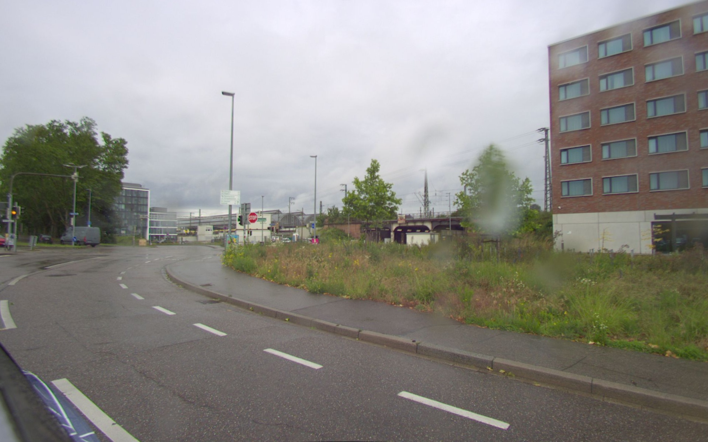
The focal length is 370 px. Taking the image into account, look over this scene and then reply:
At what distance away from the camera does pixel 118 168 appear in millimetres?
66342

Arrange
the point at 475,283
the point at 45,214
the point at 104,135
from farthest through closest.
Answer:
the point at 45,214 > the point at 104,135 > the point at 475,283

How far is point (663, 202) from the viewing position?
2984 centimetres

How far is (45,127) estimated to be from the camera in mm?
59224

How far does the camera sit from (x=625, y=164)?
31.6 meters

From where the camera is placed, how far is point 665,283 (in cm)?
881

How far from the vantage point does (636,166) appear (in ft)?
102

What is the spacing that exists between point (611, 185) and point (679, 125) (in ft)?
20.3

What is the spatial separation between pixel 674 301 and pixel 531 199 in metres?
9.59

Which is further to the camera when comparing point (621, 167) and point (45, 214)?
point (45, 214)

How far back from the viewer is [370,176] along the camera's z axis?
2525cm

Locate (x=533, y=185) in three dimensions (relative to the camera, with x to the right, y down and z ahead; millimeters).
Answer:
(7658, -1366, 15249)

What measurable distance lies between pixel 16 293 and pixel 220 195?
1124 centimetres

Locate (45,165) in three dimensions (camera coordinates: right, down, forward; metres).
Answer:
(-45.11, -7.84, 54.87)

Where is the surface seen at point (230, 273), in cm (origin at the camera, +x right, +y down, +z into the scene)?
(-459, 204, 1432)

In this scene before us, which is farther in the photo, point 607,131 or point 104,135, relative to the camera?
point 104,135

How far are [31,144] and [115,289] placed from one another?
206 feet

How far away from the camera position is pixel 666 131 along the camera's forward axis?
29941mm

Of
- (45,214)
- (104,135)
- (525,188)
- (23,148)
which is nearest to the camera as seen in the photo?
(525,188)

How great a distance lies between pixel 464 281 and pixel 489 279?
122 centimetres

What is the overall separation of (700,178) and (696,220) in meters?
3.16

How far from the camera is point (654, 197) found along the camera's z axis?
99.1 ft

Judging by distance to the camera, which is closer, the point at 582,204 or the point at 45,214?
the point at 582,204
